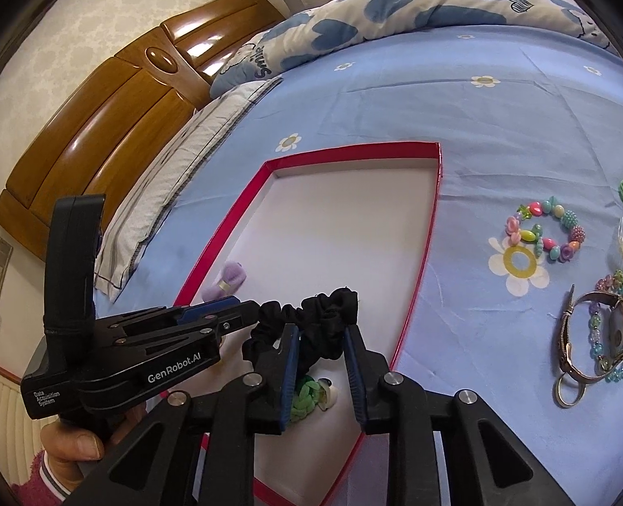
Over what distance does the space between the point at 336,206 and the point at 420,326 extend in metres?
0.135

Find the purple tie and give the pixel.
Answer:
(229, 279)

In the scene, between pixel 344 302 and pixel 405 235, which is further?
pixel 405 235

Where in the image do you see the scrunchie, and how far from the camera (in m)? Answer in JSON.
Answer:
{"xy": [323, 309], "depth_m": 0.148}

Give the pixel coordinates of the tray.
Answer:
(425, 232)

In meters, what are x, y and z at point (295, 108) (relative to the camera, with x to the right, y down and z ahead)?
(-0.033, -0.285, 0.437)

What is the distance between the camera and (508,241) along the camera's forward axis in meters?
0.134

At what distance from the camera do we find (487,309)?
12.1cm

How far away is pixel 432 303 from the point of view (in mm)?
142

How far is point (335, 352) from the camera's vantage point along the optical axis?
5.22 inches

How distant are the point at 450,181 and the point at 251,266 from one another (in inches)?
7.89

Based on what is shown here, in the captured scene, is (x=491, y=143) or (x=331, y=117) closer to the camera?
(x=491, y=143)

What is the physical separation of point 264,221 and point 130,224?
380 mm

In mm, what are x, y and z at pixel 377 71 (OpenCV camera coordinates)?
(123, -351, 378)

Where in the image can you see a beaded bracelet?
[546, 232]

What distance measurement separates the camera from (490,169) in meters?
0.171

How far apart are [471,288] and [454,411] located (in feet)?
0.319

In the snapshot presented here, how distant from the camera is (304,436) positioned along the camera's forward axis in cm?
12.8

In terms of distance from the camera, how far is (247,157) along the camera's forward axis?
0.406 metres

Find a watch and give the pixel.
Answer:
(597,338)

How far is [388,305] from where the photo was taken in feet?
0.510

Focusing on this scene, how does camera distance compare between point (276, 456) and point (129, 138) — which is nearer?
point (276, 456)
